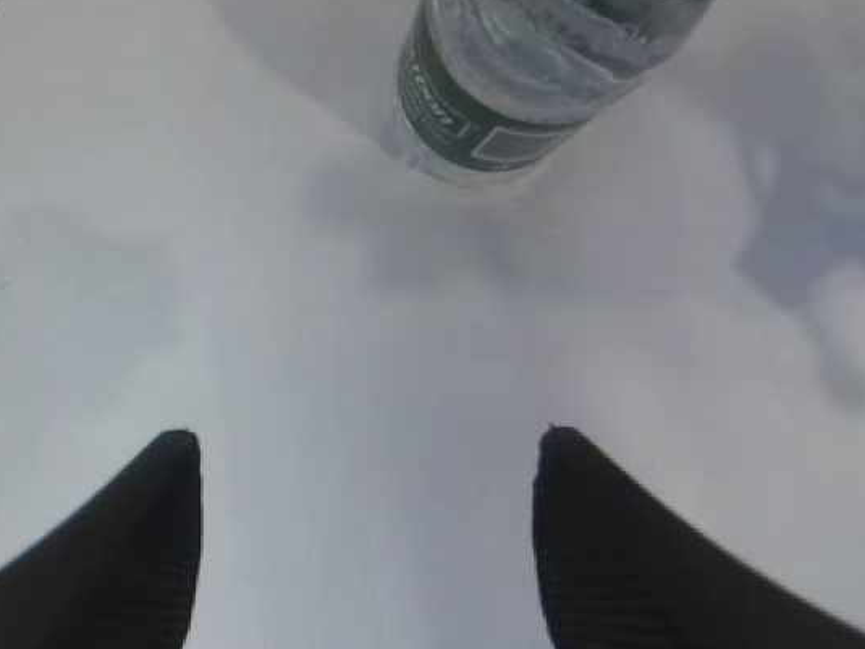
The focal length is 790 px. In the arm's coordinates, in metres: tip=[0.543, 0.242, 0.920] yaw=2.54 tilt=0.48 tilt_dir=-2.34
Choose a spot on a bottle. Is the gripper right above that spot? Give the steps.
Bottle: at (548, 46)
Spot straight below the gripper: (326, 419)
Gap right in the image: about 0.039 m
Gap up in the image: about 0.083 m
Image right, in the arm's axes = (cos(yaw), sin(yaw)) = (cos(2.54), sin(2.54)) = (-0.824, 0.566)
Image up, in the arm's axes = (-sin(yaw), cos(yaw)) = (-0.566, -0.824)
Move = gap right * image right + gap up * image up = 0.039 * (-0.824, 0.566) + 0.083 * (-0.566, -0.824) = (-0.079, -0.046) m
Target = tip + move = (0.543, 0.242) + (-0.079, -0.046) = (0.464, 0.196) m
Length of the move = sqrt((-0.079)^2 + (-0.046)^2) = 0.091 m
Lined up (within 0.02 m)? 0.091 >= 0.02, so no
